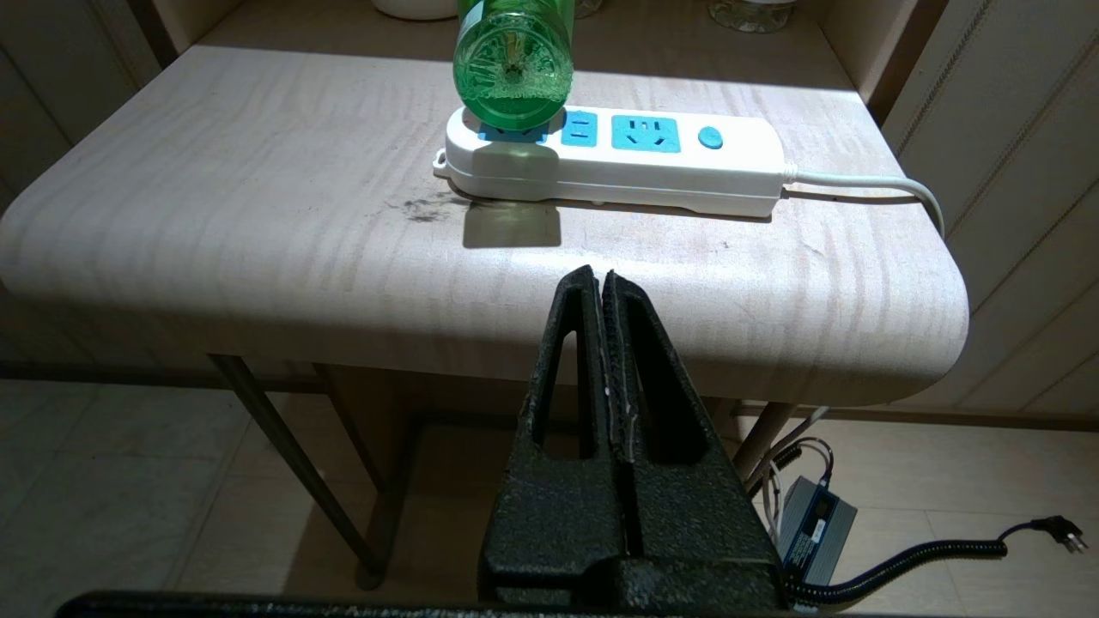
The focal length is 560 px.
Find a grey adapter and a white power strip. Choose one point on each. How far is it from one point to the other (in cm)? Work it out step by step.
Grey adapter: pixel (816, 533), depth: about 98.7 cm
White power strip: pixel (652, 164), depth: about 26.9 cm
Offset in the image plane: about 63.3 cm
Depth offset = 98.7 - 26.9 = 71.8 cm
Distance = sqrt(offset in the image plane^2 + depth offset^2) = sqrt(63.3^2 + 71.8^2) = 95.7 cm
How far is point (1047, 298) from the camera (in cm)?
84.8
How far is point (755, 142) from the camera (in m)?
0.280
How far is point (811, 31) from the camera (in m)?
0.444
